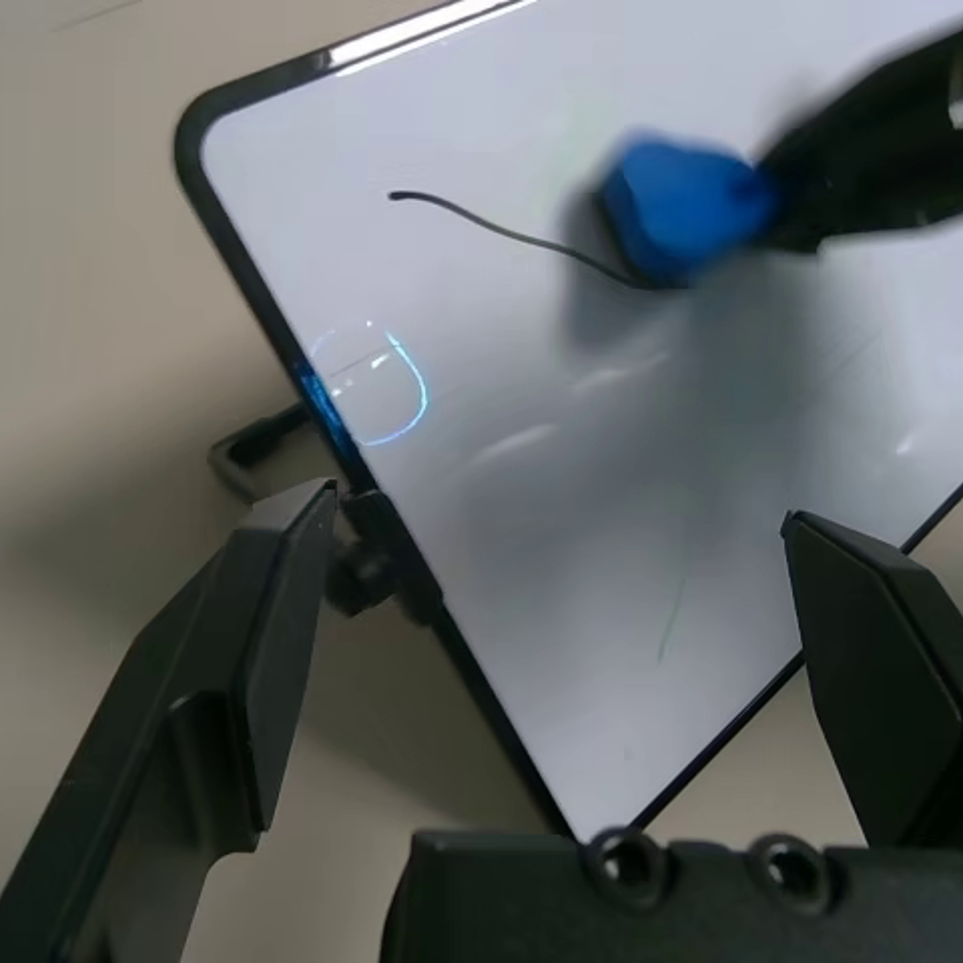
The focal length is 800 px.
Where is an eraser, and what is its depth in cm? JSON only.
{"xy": [679, 207], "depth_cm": 19.3}
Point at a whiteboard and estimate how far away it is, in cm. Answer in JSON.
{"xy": [797, 424], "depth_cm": 24.5}
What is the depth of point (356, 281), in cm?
16.4
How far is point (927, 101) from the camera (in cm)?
18.8
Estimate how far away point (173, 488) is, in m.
0.265
